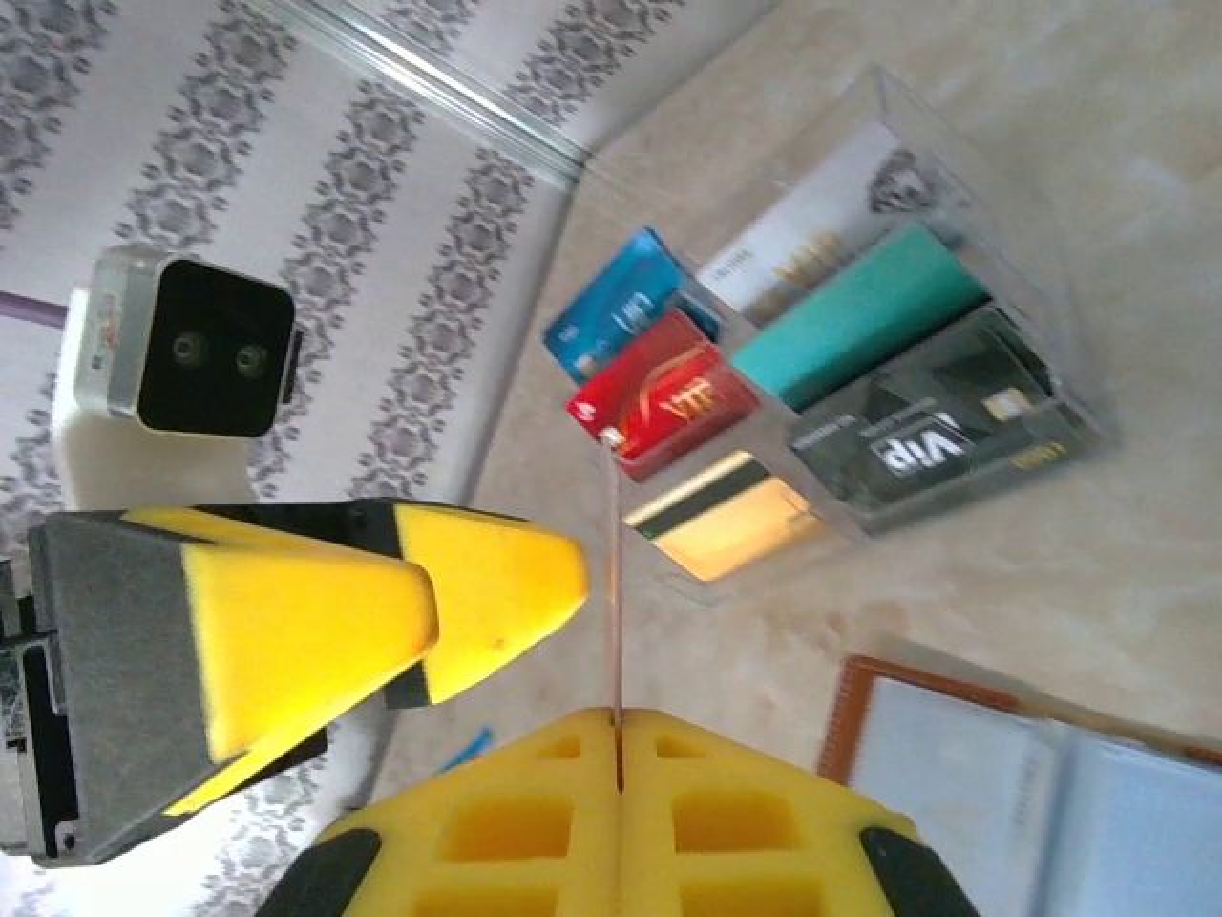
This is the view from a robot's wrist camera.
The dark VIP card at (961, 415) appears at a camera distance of twenty-four centimetres.
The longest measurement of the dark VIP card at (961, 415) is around nine centimetres.
